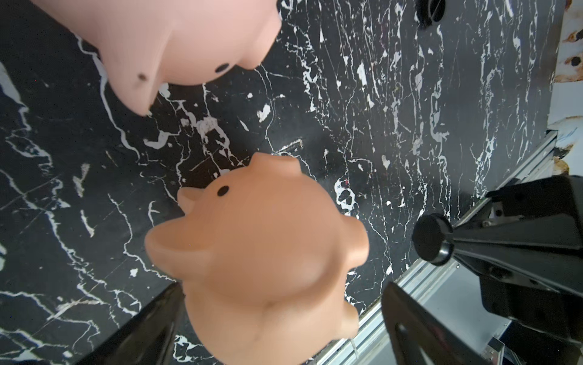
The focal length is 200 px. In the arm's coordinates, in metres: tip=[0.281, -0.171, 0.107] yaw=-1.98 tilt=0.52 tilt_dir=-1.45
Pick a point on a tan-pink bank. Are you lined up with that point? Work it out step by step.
Tan-pink bank: pixel (262, 248)
Going straight down, the gripper lands at: (285, 294)
Gap right in the picture ≈ -0.008 m
Gap up in the picture ≈ 0.018 m
Picture right, in the arm's axes = (cos(yaw), sin(yaw)) = (cos(-1.98), sin(-1.98)) = (-0.398, -0.917)
Picture up, in the arm's axes = (-sin(yaw), cos(yaw)) = (0.917, -0.398)
Move = gap right · picture right + gap up · picture up = -0.008 · (-0.398, -0.917) + 0.018 · (0.917, -0.398) = (0.020, 0.000) m
Goal = tip + move = (0.281, -0.171) + (0.020, 0.000) = (0.301, -0.171) m
Length of the move = √(0.020² + 0.000²) = 0.02000 m
Lined up (within 0.02 m)? 0.02000 ≥ 0.02, so no
